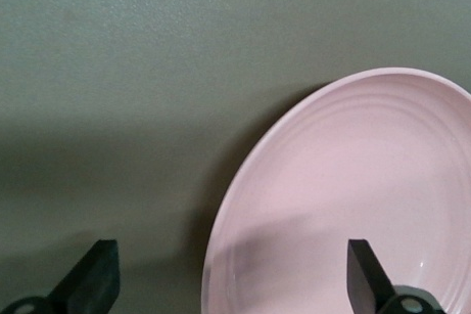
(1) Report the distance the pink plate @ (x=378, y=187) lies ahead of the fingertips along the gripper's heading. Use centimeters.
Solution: Estimated 6.1 cm.
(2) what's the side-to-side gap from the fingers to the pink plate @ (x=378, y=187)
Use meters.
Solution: Roughly 0.078 m to the right for the pink plate @ (x=378, y=187).
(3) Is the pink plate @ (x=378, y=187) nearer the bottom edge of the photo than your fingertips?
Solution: No.
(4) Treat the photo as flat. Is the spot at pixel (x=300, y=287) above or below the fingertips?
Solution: In the photo, the spot at pixel (x=300, y=287) is below the fingertips.
